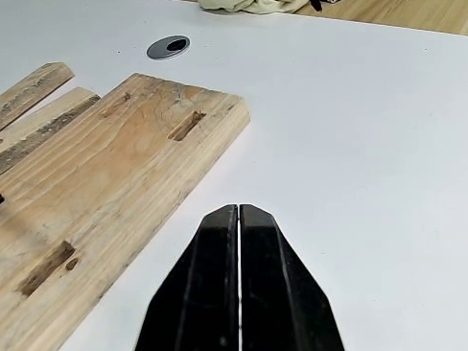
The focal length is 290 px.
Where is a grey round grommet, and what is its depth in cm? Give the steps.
Location: (173, 45)
Edge pixels: (148, 54), (189, 40)
Size in pixels = sqrt((189 - 148)**2 + (54 - 40)**2) = 43 px
True size ~ 5.7 cm
Distance from the camera = focal length * true size / size in pixels = 290 * 5.7 / 43 = 38.4 cm
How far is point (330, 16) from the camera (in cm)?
38.4
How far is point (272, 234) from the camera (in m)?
0.076
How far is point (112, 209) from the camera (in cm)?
20.2
